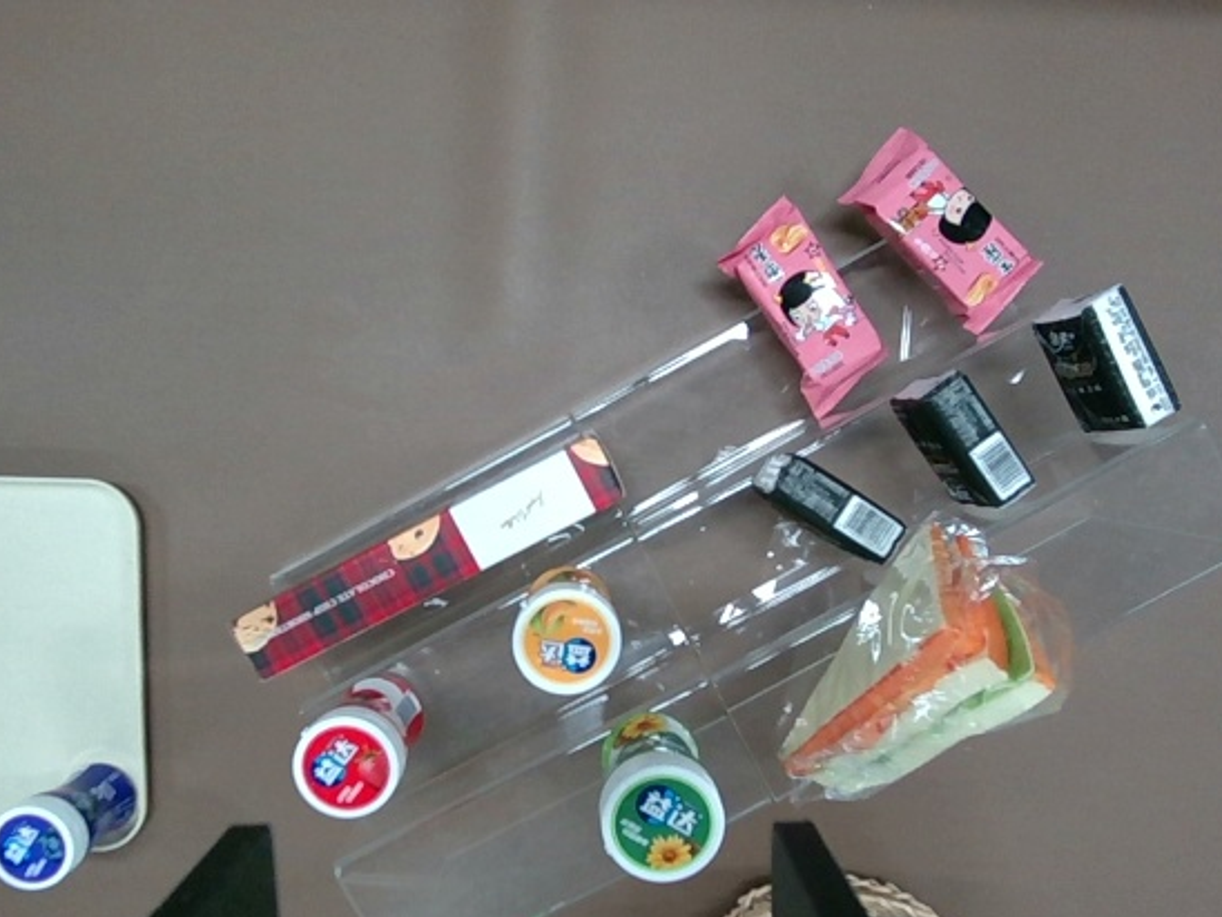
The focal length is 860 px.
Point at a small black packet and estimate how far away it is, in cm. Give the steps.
Pixel: (790, 480)
Endpoints: (765, 465), (892, 548)
Apparent span = √((892 − 765)² + (548 − 465)²) = 152 px
Actual span ≈ 8.0 cm
Depth = focal length × actual span / apparent span = 860 × 8.0 / 152 = 45.3 cm
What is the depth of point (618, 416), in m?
0.590
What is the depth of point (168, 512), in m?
0.596
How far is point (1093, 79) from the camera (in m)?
0.567
